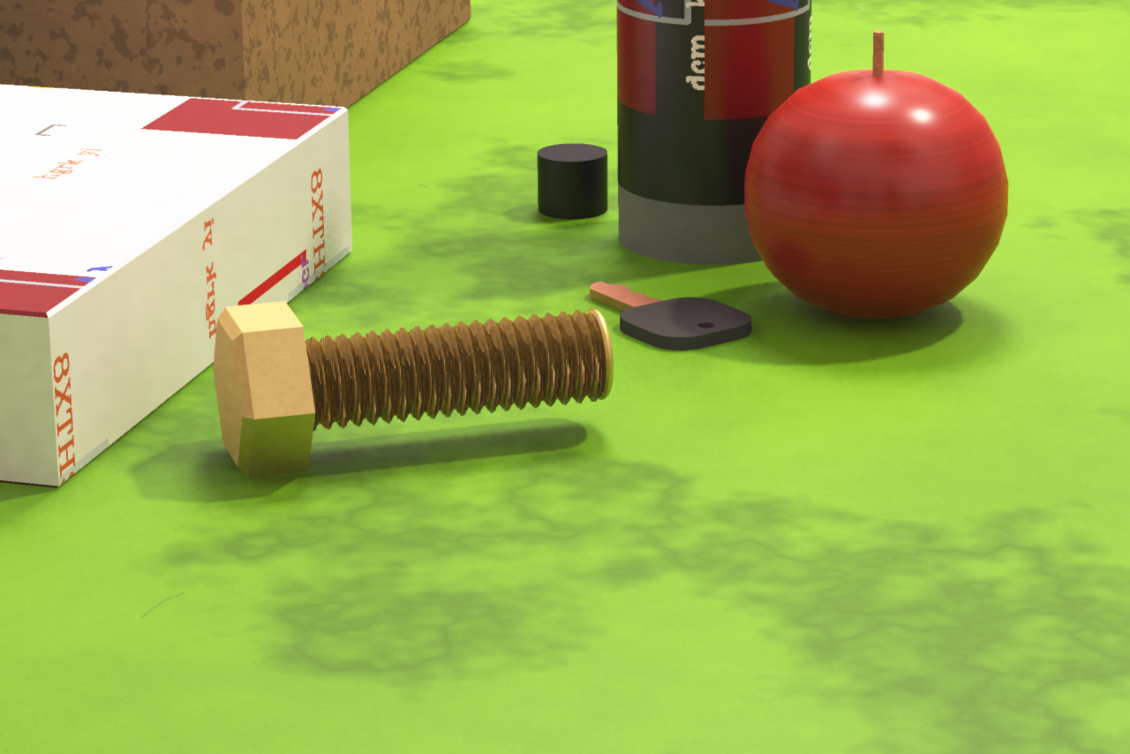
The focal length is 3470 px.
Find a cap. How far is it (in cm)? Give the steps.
Position in the image: (572, 181)
Endpoints: (538, 181), (607, 180)
Size in pixels = sqrt((607 - 538)^2 + (181 - 180)^2) = 69 px
Physical size ≈ 1.8 cm
Distance from the camera = focal length * physical size / size in pixels = 3470 * 1.8 / 69 = 90.5 cm
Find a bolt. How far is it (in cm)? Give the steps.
Position in the image: (389, 375)
Endpoints: (216, 394), (612, 354)
Size in pixels = sqrt((612 - 216)^2 + (394 - 354)^2) = 398 px
Physical size ≈ 8.3 cm
Distance from the camera = focal length * physical size / size in pixels = 3470 * 8.3 / 398 = 72.4 cm
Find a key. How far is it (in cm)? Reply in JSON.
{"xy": [674, 319], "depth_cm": 79.9}
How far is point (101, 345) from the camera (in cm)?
72.0
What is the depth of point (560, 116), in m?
0.989
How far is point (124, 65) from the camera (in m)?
0.926
